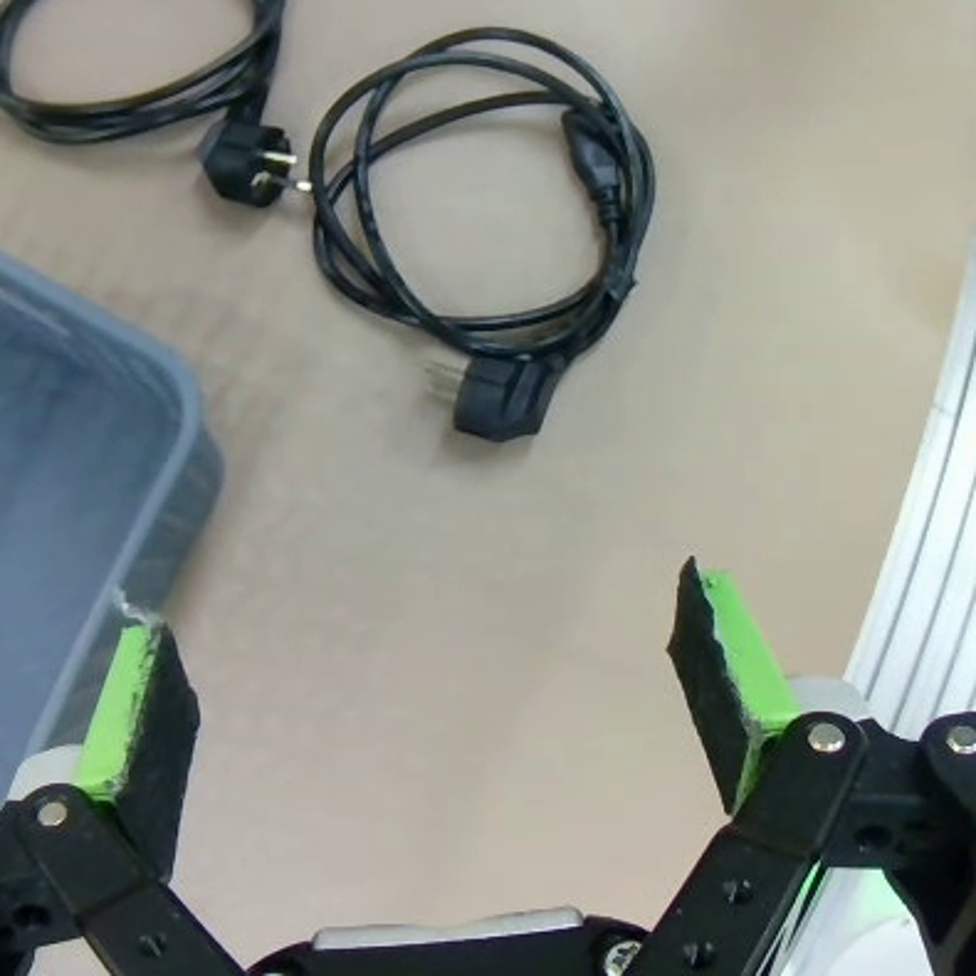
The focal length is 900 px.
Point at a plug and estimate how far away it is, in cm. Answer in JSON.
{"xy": [243, 154], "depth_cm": 37.7}
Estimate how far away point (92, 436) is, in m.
0.374
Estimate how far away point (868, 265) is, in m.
0.429
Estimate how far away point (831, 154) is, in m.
0.440
